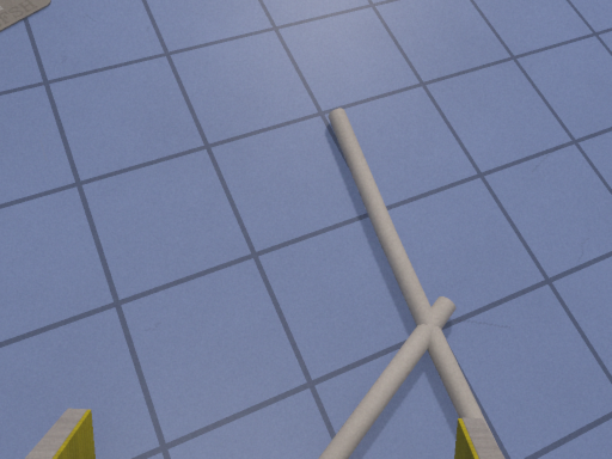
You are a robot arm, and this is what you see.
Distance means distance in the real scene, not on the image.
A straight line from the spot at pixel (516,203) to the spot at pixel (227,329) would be 109 mm long.
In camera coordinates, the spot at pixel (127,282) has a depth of 172 mm.
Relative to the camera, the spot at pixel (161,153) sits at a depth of 193 mm.
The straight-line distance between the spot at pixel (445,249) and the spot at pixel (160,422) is 103 mm.
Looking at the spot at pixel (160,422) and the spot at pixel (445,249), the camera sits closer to the spot at pixel (160,422).
